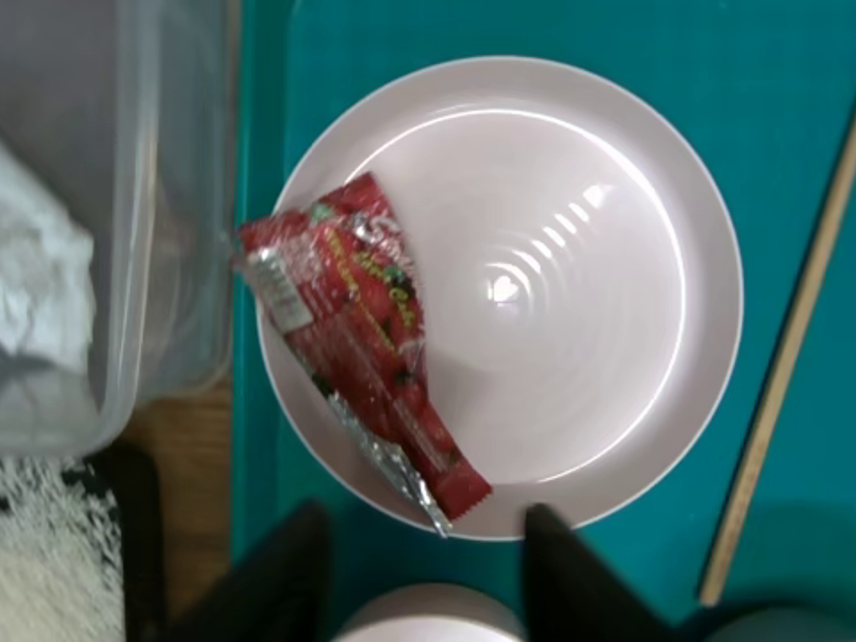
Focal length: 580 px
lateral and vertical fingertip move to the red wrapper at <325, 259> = Left 1.4 in / up 0.1 in
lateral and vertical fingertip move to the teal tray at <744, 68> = Right 5.1 in / up 2.4 in
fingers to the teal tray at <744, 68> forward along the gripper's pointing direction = 7.4 in
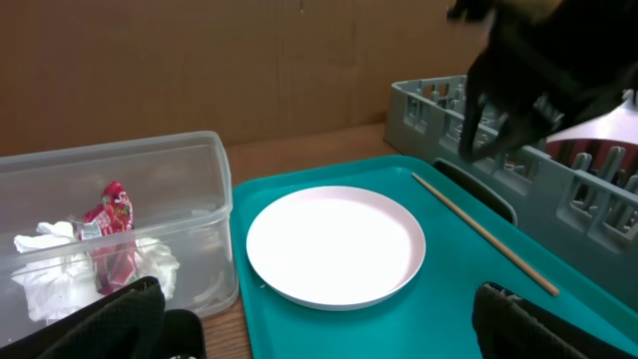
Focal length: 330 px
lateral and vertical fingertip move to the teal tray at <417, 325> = Right 3.3 in / down 6.3 in
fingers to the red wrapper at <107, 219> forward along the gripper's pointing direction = 8.2 in
